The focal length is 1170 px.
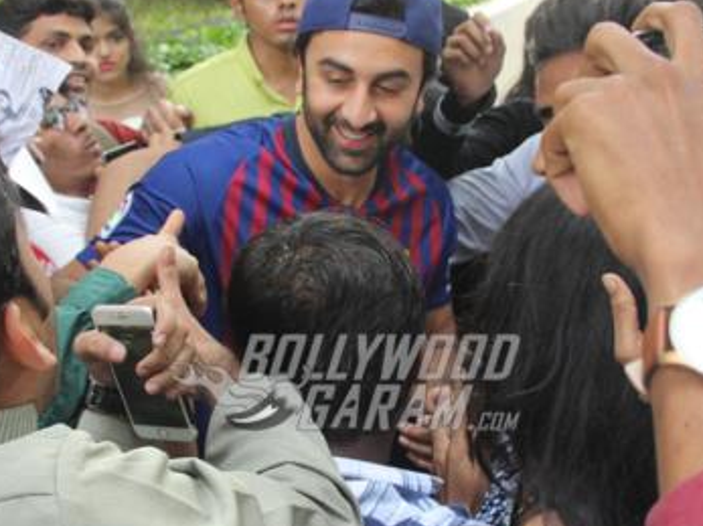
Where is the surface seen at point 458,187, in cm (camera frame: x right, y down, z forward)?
(30, -21, 331)

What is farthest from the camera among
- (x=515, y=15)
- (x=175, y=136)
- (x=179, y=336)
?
(x=515, y=15)

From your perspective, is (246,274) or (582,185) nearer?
(582,185)

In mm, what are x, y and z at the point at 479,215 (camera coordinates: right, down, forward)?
(351, -130, 3247)

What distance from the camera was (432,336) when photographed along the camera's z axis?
2.32 metres

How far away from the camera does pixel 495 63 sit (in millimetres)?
3646

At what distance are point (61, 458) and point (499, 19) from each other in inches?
392

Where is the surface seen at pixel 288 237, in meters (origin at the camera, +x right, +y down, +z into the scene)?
(-0.11, -0.04, 2.03)

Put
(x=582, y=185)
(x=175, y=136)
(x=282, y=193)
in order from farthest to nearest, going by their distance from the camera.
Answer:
(x=175, y=136)
(x=282, y=193)
(x=582, y=185)

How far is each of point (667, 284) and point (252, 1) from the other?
3.61 metres

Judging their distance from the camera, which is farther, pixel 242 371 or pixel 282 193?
pixel 282 193

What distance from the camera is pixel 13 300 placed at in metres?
1.47

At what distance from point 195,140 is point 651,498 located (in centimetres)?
171

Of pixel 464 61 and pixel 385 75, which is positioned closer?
pixel 385 75

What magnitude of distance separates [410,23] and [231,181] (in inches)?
23.3

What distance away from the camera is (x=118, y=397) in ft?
5.75

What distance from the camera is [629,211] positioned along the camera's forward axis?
0.96 m

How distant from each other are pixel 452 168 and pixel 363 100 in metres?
0.83

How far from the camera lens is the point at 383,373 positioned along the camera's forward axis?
78.0 inches

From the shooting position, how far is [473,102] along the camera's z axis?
12.1ft

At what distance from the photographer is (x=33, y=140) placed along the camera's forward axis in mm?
3190

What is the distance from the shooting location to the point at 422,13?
2.96 m

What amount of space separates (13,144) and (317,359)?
1473 mm
